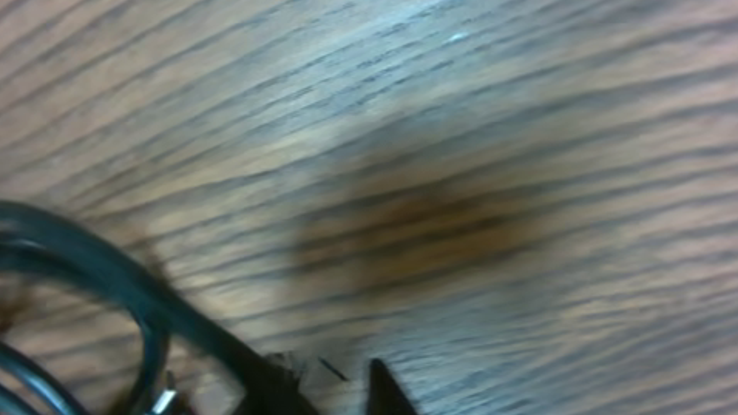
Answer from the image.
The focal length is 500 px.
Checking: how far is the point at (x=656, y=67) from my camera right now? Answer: 11.8 cm.
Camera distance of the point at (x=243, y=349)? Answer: 13.4 cm.
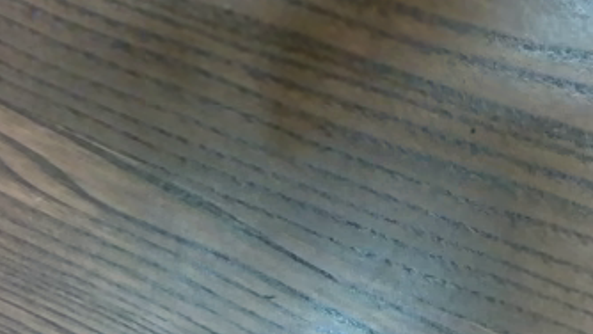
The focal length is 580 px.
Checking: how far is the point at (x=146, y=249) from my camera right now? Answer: 15.2 cm.
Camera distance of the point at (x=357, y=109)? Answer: 12.7 cm.
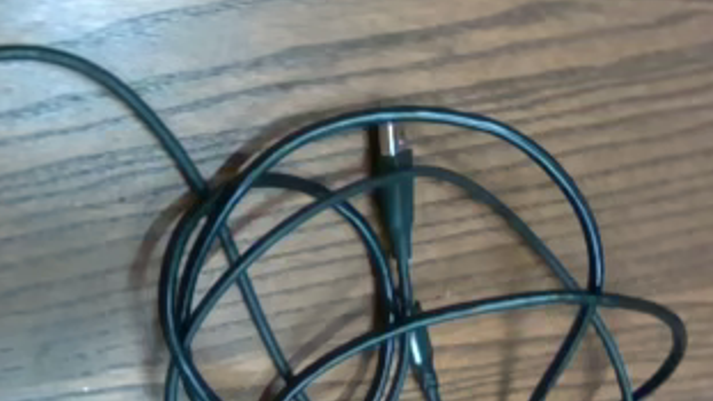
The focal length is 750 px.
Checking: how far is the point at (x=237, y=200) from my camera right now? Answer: 22.0 cm.
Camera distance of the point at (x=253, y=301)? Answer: 24.4 cm.
